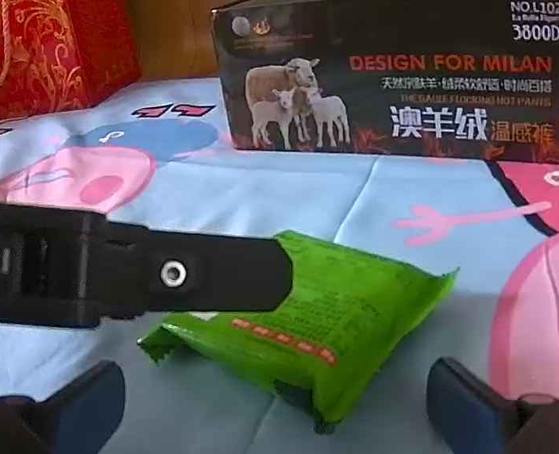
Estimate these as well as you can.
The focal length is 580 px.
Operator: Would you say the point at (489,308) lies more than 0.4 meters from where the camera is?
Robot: no
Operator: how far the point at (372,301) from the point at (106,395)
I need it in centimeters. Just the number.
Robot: 7.8
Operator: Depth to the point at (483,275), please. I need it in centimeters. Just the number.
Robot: 19.5
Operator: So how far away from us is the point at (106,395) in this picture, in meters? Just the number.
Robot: 0.115
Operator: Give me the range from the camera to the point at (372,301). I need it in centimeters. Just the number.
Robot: 16.2
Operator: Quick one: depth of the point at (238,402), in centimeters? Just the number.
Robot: 16.4
